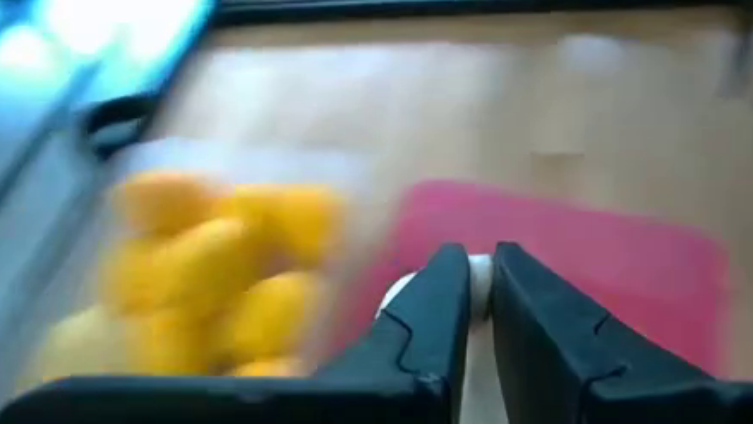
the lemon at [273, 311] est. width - 5.1 centimetres
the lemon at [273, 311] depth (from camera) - 32.7 centimetres
